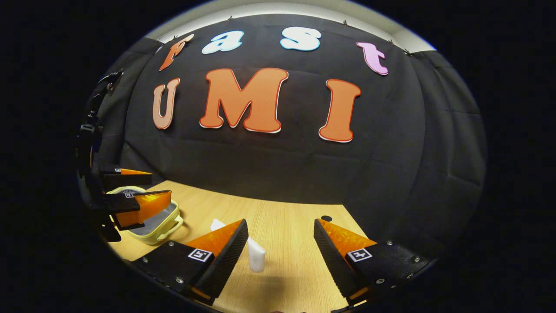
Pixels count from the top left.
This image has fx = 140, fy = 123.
(1) Out of the wooden table located at [286, 226] and the spot at [283, 154], which is closer in? Return JSON.
Solution: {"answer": "wooden table located at [286, 226]"}
(2) Which is closer: the spot at [249, 166], the spot at [261, 107]? Return JSON.
Solution: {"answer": "spot at [261, 107]"}
(3) distance camera the spot at [340, 127]
[inches] Return JSON.
Solution: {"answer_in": 20.8}
(4) Is the separation between the spot at [351, 242] and the camera under 1.3 inches? Return JSON.
Solution: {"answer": false}
(5) Checking: how far is the wooden table located at [286, 226] from the spot at [263, 67]? [inches] Return JSON.
Solution: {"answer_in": 28.7}
(6) What's the spatial distance between the spot at [261, 107] and the spot at [283, 154]? [inches] Return JSON.
Solution: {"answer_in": 9.3}
